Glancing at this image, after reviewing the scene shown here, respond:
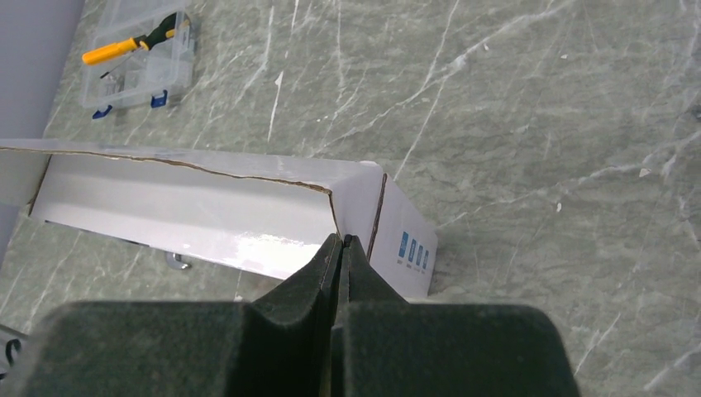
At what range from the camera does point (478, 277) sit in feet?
1.12

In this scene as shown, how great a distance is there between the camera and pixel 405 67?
0.42 meters

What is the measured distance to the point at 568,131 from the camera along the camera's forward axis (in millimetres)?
340

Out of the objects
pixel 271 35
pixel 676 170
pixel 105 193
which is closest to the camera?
pixel 105 193

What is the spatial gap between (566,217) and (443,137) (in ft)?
0.46

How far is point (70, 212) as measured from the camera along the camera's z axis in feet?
0.82

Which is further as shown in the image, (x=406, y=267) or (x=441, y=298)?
(x=441, y=298)

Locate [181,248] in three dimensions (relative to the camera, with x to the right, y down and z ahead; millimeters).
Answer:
(-101, 30, 205)

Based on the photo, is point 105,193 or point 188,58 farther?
point 188,58

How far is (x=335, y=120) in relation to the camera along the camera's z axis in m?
0.44

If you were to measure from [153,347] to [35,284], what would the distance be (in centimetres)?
75.2

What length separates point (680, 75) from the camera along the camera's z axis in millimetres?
317

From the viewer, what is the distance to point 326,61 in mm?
460

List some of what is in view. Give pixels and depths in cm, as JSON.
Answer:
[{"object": "box", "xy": [190, 199], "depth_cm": 21.2}, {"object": "orange-handled screwdriver", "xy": [125, 45], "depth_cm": 55.3}]

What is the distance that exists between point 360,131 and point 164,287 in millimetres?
334

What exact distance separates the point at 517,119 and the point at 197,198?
1.004 ft

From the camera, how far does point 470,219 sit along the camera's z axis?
14.00 inches

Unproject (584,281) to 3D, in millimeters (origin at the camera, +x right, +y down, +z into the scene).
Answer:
(199, 74, 310)
